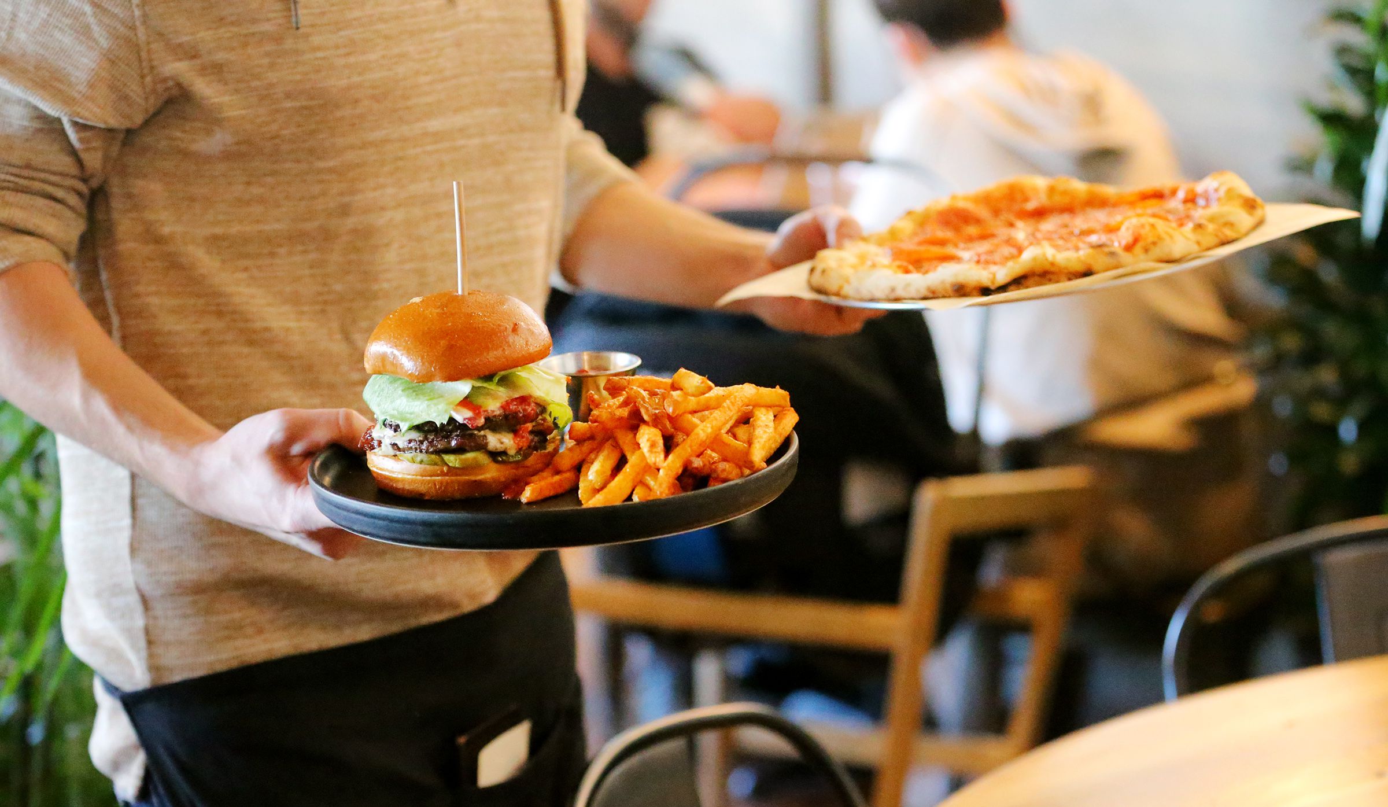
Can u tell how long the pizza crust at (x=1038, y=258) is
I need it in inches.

13.0

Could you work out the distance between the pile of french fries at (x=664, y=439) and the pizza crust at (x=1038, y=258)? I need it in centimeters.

39.0

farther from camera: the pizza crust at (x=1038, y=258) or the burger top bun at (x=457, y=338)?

pizza crust

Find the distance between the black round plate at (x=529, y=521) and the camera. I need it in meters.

0.963

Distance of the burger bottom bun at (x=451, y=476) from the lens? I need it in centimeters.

104.8

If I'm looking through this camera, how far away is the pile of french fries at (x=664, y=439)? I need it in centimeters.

102.9

